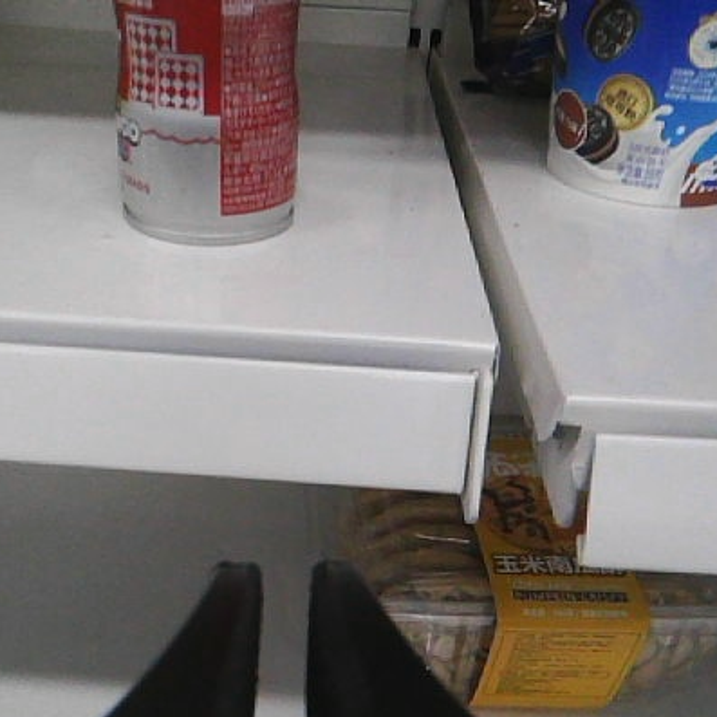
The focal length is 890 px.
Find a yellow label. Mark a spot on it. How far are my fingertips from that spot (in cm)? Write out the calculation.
Where the fingertips would meet: pixel (292, 631), depth ≈ 12.0 cm
Yellow label: pixel (571, 622), depth ≈ 42.6 cm
Forward = object depth - fingertip depth = 42.6 - 12.0 = 30.6 cm
Right of the fingertips ≈ 13.2 cm
Down from the fingertips ≈ 7.1 cm
Distance = √(forward² + right² + down²) = √(30.6² + 13.2² + 7.1²) = 34.1 cm
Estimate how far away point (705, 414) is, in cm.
18.8
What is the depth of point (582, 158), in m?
0.30
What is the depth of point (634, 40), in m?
0.27
